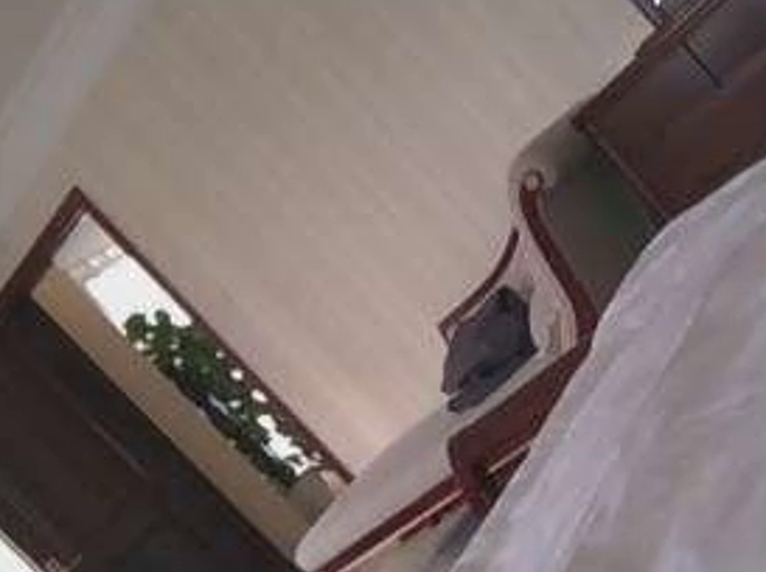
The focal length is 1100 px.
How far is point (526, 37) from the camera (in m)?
3.665
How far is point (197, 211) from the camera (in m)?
4.514
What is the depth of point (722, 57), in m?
2.979
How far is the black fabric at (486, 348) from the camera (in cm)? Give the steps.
Physical span ≈ 39.1 cm
Edges: (445, 390), (526, 309)
Span in pixels = √((526 − 445)² + (390 − 309)²) = 115 px
Distance = focal length × physical span ÷ span in pixels = 1100 × 39.1 ÷ 115 = 374.0 cm
